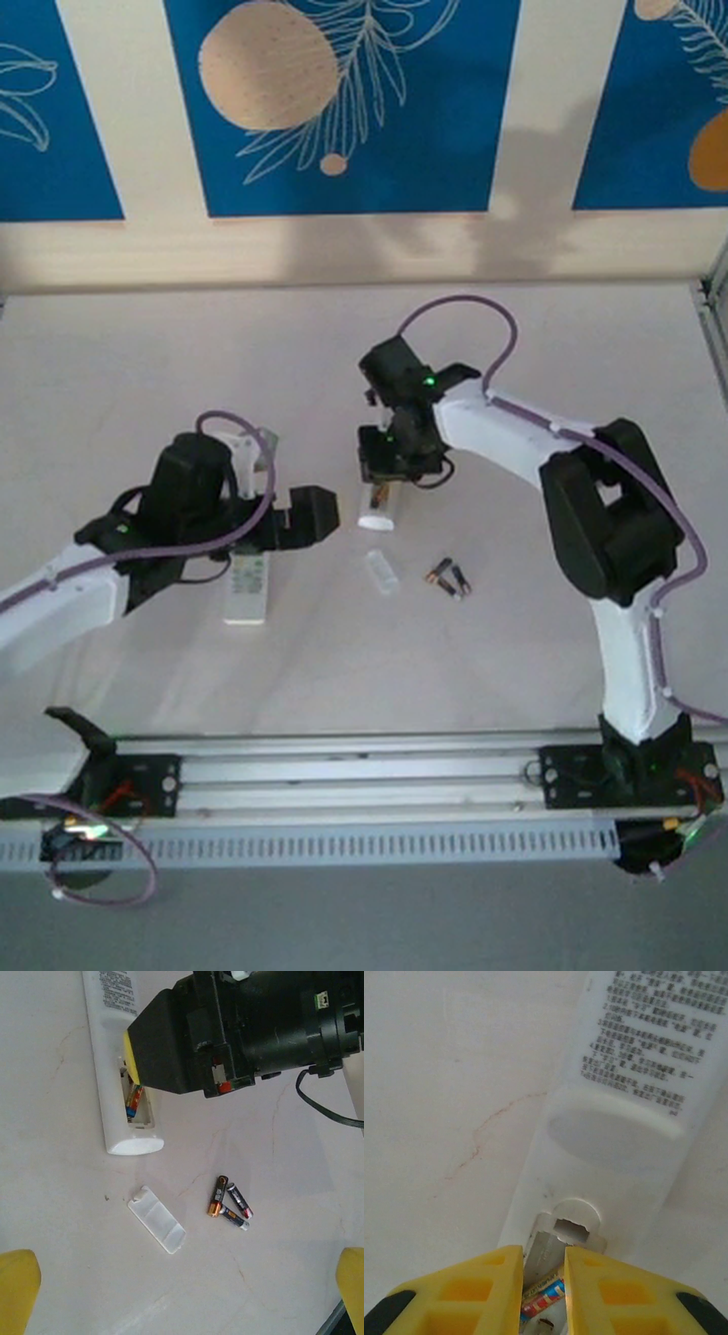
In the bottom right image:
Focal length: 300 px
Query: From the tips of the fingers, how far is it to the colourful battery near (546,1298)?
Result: 2.1 cm
